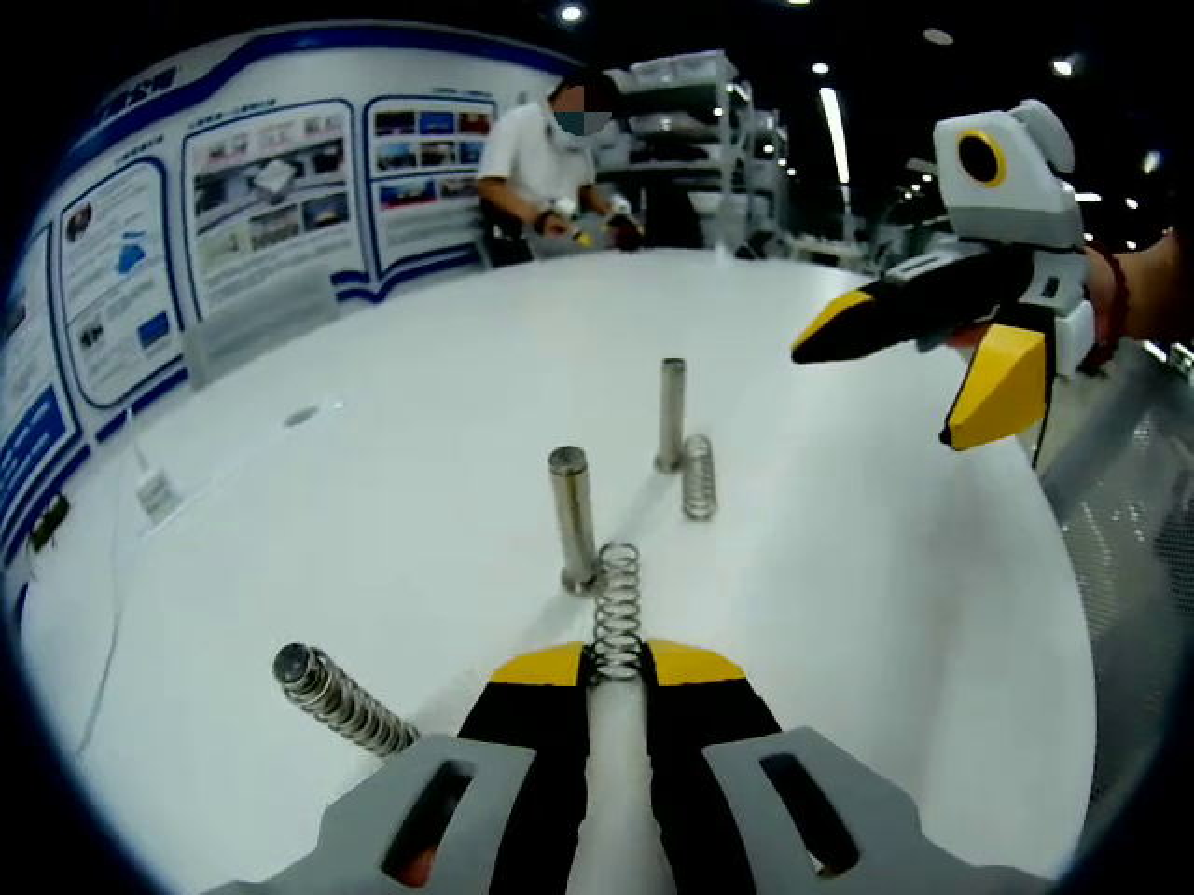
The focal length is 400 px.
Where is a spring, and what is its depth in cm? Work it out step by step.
Position in the image: (618, 590)
Opposite edges: (594, 612), (641, 615)
Size in pixels = sqrt((641 - 594)**2 + (615 - 612)**2) = 47 px
Actual size ~ 1.7 cm
Depth = focal length * actual size / size in pixels = 400 * 1.7 / 47 = 14.5 cm
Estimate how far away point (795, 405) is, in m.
0.264
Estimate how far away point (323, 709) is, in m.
0.058
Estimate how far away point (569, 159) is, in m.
1.182
